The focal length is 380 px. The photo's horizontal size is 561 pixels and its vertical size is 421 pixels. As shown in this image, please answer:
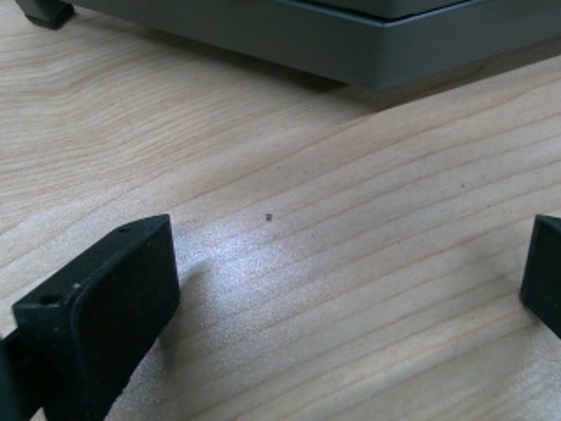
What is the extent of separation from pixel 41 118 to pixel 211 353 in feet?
0.420

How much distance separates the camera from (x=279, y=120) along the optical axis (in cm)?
16.6

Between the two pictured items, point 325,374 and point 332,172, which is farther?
point 332,172

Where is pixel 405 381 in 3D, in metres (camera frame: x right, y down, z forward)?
(0.039, 0.053, 0.114)

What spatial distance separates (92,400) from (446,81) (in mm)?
179

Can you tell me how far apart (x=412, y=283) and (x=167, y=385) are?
3.35 inches

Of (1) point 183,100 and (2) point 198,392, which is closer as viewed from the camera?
(2) point 198,392

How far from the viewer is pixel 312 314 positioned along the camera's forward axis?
0.409ft

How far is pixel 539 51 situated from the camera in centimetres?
17.7

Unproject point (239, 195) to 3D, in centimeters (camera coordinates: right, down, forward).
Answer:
(-1.5, -0.6, 14.8)

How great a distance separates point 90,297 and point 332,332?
7.7 cm

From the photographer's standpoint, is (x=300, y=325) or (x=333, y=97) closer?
(x=300, y=325)

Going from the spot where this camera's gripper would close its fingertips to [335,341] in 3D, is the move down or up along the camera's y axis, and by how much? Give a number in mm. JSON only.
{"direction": "down", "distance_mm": 34}

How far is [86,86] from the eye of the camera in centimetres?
18.0

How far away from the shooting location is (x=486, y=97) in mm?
167

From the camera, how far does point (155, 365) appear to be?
0.395 ft

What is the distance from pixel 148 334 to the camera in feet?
0.284

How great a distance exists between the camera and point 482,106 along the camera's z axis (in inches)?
6.49

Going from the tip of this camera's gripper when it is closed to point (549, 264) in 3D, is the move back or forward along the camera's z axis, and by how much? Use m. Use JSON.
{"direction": "back", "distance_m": 0.026}

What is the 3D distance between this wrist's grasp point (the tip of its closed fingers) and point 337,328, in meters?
0.032

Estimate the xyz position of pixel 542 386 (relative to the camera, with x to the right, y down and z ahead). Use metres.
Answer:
(0.079, 0.054, 0.108)

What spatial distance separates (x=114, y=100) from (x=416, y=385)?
166 mm

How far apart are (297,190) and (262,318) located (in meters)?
0.050

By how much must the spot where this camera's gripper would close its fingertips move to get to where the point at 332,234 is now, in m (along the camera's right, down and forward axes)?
(0.000, 0.001, 0.026)

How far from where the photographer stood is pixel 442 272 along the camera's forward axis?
0.128m
